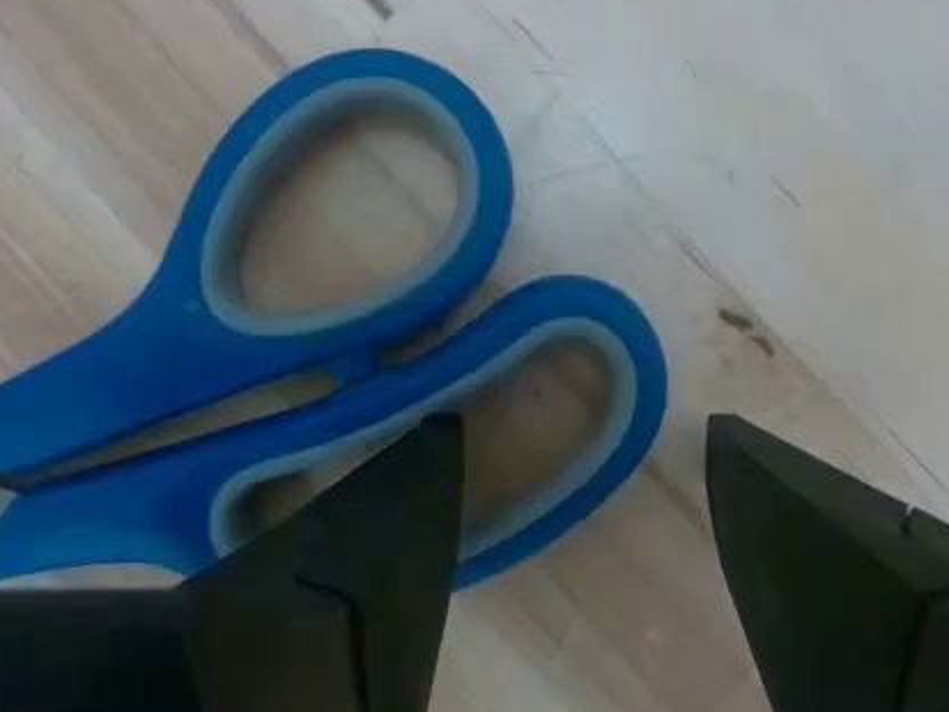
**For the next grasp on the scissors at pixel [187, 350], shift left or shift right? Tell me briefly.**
To line up with the scissors at pixel [187, 350], the gripper must shift left.

